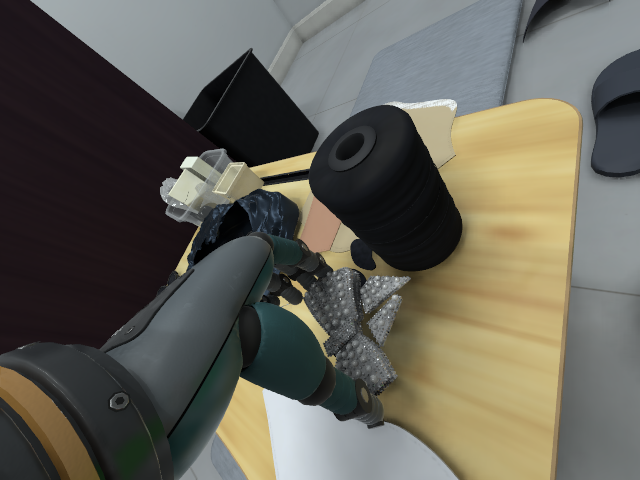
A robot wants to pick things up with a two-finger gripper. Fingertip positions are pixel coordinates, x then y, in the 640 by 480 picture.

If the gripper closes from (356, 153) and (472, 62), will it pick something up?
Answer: No

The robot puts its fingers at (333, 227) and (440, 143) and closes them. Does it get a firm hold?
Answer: Yes

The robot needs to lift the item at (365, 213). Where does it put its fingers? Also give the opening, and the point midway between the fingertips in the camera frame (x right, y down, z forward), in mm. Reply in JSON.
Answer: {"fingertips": [[323, 220], [436, 132]], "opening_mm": 90, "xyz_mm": [37, -40, 170]}

